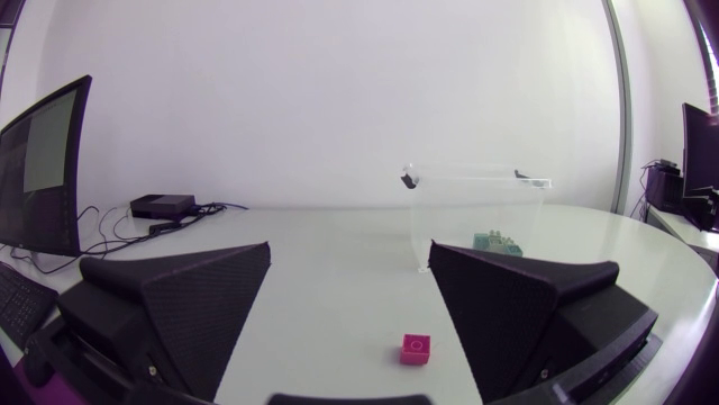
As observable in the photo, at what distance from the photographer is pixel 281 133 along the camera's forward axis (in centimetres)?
77.0

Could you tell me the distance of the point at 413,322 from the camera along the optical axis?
30.5cm

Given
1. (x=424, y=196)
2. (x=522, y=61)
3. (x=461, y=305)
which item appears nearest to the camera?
(x=461, y=305)

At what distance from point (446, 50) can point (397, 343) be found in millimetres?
817

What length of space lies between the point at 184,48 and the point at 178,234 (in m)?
0.65

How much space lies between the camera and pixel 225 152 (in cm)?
78.0

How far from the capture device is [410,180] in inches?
16.92

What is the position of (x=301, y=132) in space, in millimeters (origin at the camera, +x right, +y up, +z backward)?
(-147, 159, -770)

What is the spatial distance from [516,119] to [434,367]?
0.86 m

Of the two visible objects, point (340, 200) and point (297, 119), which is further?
point (340, 200)

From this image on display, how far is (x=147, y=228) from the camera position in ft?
1.89

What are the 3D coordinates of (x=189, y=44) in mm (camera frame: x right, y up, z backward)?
(-577, 502, -687)

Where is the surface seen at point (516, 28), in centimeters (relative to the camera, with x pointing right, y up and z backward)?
(63.5, 58.7, -67.8)

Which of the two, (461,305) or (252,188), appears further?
(252,188)

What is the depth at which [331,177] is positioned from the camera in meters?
0.80

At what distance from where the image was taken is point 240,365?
220 millimetres

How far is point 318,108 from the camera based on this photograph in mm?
755

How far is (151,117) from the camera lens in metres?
0.74

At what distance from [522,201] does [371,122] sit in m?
0.51

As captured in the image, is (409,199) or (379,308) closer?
(379,308)

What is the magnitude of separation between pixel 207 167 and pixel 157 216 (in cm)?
24.9

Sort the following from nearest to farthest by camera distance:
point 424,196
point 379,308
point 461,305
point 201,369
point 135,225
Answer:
point 201,369 → point 461,305 → point 379,308 → point 424,196 → point 135,225
